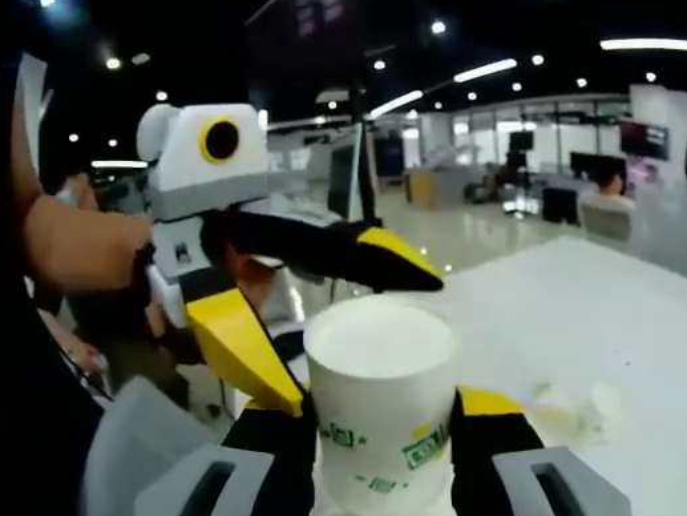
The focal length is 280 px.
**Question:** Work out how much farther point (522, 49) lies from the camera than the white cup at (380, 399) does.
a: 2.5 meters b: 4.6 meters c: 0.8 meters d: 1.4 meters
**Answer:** a

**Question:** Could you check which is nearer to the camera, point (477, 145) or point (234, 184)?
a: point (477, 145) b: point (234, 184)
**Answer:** b

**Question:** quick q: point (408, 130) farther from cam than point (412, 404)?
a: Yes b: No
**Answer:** a

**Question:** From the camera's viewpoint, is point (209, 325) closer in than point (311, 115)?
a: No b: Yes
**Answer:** b

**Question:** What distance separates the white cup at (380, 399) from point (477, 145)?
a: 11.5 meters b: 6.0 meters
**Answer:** b

